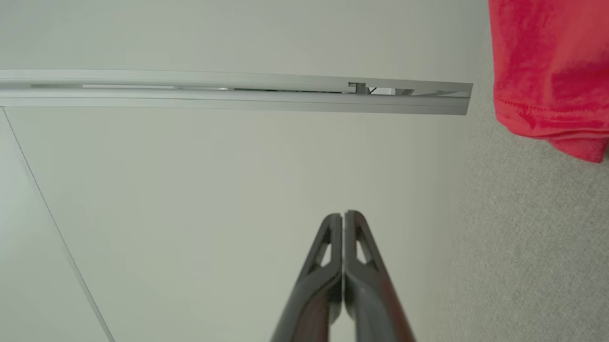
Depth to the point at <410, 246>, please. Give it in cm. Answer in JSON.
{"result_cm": 81.4}
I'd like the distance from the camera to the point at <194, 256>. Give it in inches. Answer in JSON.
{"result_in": 36.3}
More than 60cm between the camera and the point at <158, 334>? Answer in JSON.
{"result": true}
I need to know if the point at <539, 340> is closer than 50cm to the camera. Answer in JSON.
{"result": true}
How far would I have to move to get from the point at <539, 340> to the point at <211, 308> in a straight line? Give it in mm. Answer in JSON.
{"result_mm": 963}
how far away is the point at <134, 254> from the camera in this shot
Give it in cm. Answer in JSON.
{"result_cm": 94.2}
